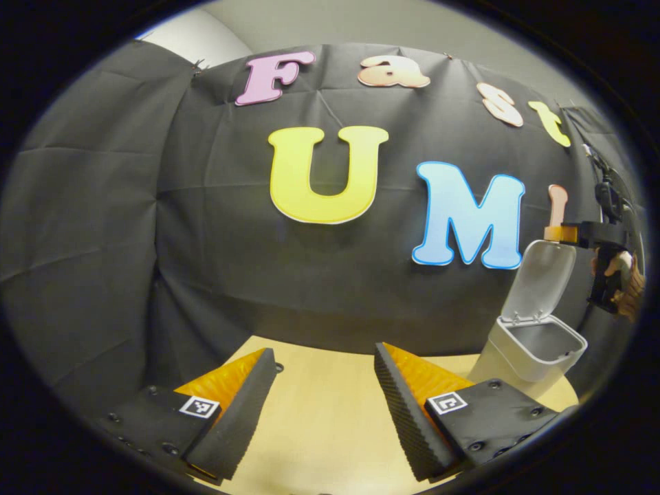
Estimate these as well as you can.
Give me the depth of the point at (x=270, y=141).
0.627 m
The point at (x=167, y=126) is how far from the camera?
0.643 m
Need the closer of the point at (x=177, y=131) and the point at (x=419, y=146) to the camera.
the point at (x=419, y=146)
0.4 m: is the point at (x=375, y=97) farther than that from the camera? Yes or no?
yes
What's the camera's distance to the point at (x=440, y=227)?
0.564 m
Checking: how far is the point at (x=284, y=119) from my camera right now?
0.620 m
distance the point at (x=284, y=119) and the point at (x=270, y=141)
0.108 m
